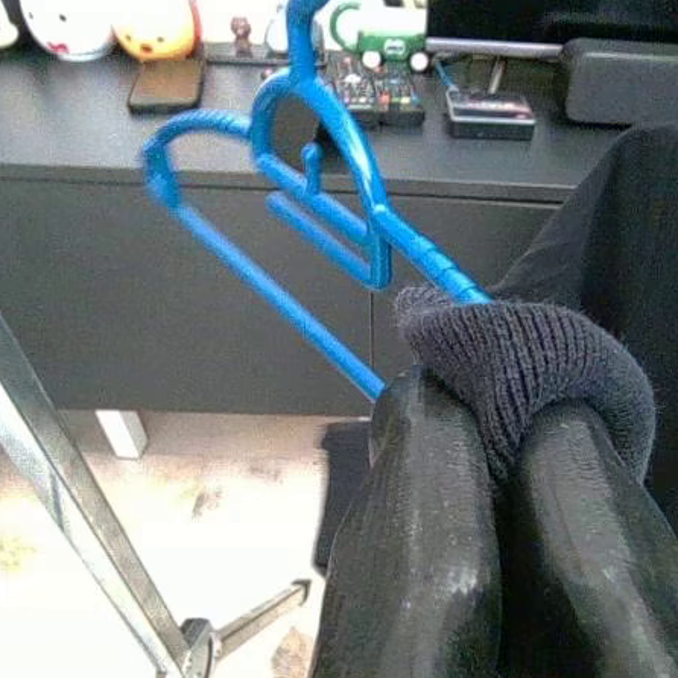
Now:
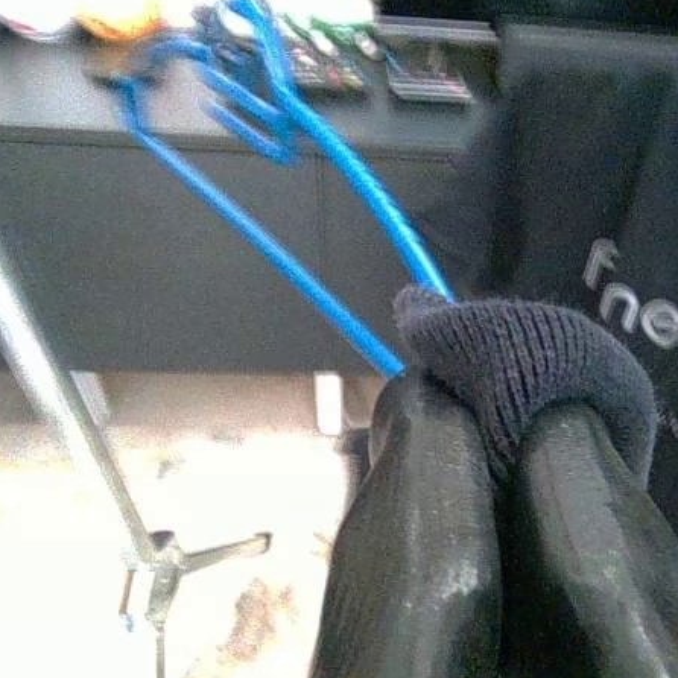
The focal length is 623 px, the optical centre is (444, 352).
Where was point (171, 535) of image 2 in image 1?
[202, 624]
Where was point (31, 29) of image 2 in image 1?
[66, 49]
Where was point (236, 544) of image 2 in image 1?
[273, 600]
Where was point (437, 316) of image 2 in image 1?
on the gripper
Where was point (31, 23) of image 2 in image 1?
[66, 43]
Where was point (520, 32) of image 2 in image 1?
[591, 47]
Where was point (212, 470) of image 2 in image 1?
[249, 507]
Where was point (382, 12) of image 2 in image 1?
[438, 32]
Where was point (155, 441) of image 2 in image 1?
[192, 473]
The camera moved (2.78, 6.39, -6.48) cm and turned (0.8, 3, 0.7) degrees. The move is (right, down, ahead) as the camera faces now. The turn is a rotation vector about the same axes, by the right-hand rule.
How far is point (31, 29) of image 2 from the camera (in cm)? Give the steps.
Same point in image 1: (66, 49)
Lens distortion: small
Corrected for the turn = (66, 49) rotated by (-0.8, -3, -0.7) degrees = (19, 54)
Shift in y = 54 - 29 = 25 px
Pixels from centre = 54 - 352 = -298 px
Depth = (focal length × move down - pixels from centre × move ahead) / shift = (623 × 6.39 - (-298) × (-6.48)) / 25 = (3980.97 - 1931.04) / 25 = 2049.93 / 25 = 82.0 cm
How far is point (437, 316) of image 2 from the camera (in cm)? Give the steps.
Same point in image 1: it moves with the camera, so can't triangulate
Depth ≈ 8.0 cm
